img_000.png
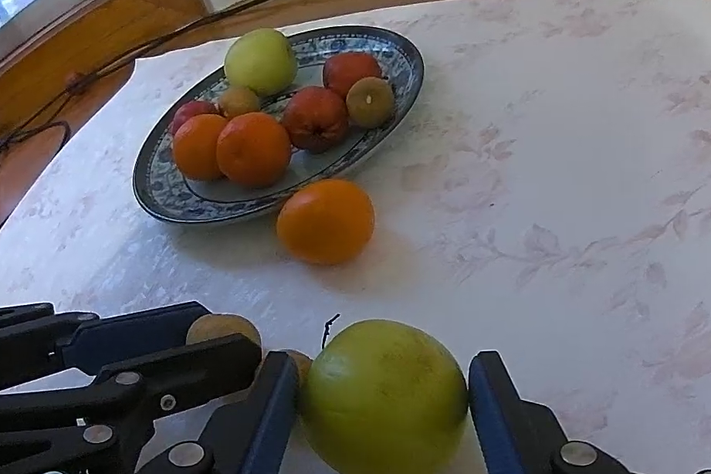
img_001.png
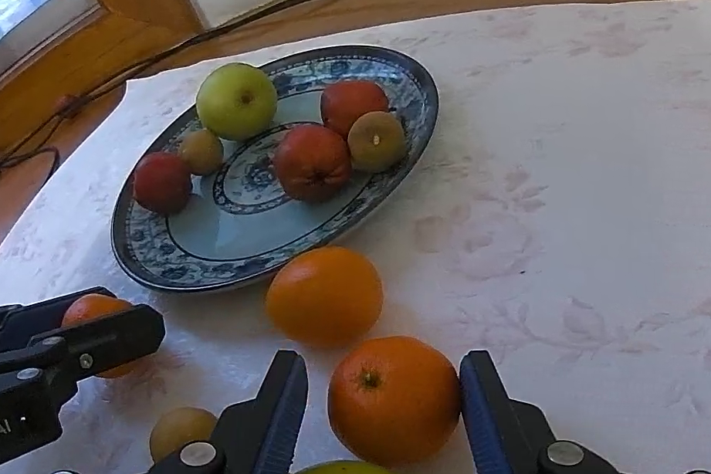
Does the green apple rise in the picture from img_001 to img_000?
no
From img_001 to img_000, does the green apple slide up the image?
no
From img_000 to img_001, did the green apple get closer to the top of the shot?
yes
